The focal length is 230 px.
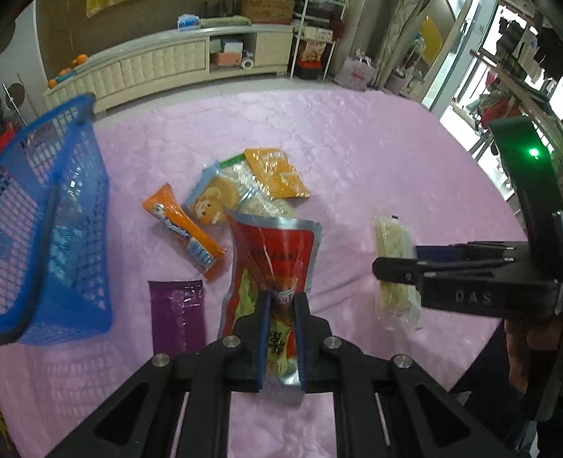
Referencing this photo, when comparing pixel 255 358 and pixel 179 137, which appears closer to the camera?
pixel 255 358

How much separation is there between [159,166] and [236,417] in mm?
306

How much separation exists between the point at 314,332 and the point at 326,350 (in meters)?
0.013

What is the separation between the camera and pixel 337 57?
1.324 m

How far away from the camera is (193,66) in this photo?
1089mm

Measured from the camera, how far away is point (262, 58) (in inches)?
48.42

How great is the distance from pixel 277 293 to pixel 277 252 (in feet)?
0.067

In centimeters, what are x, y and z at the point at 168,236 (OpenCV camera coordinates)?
(-12.0, 0.7, 22.3)

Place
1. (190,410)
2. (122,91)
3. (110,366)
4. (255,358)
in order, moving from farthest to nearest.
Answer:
(122,91), (110,366), (255,358), (190,410)

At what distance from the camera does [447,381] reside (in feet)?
0.566

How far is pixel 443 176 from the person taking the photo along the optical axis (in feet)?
1.226

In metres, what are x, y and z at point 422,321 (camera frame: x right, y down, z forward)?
(0.163, 0.104, 0.212)

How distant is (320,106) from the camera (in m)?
0.412

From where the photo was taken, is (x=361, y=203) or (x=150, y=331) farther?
(x=361, y=203)

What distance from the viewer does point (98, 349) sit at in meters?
0.145

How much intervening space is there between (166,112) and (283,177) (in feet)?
0.894

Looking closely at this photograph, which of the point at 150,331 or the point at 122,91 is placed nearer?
the point at 150,331

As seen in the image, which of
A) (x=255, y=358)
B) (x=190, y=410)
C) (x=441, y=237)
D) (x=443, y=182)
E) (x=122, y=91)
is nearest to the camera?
(x=190, y=410)

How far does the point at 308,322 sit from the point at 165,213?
0.604 ft

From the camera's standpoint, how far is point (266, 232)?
11.5 cm

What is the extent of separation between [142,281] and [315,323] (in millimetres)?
184

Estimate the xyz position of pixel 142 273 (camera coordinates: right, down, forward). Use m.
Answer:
(-0.139, 0.043, 0.197)

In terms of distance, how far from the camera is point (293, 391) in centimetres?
16.2
